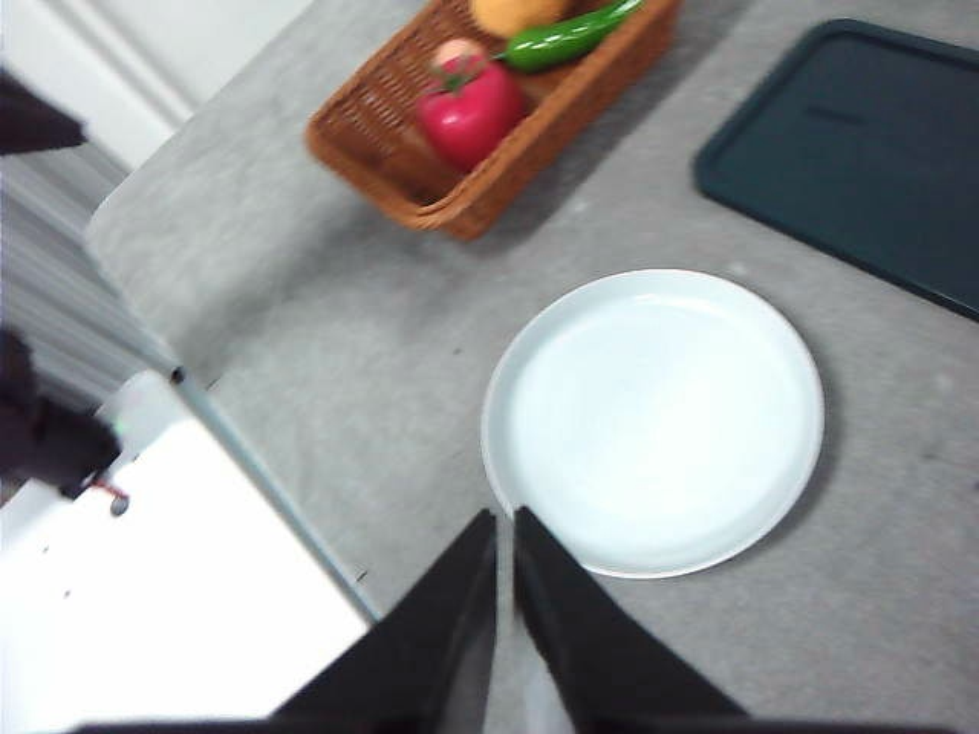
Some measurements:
**Question:** Calculate the gripper-frame translation, excluding approach, that aligns the gripper with the dark tray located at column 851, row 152.
**Answer:** right by 21.4 cm, up by 4.0 cm

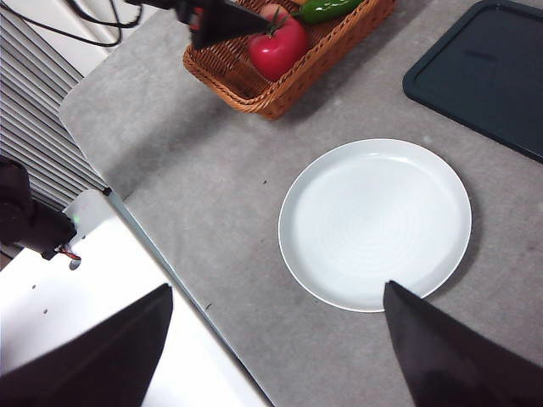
**Question:** Calculate the gripper-frame translation, excluding approach, that aligns the gripper with the dark tray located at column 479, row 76.
**Answer:** right by 21.8 cm, up by 4.9 cm

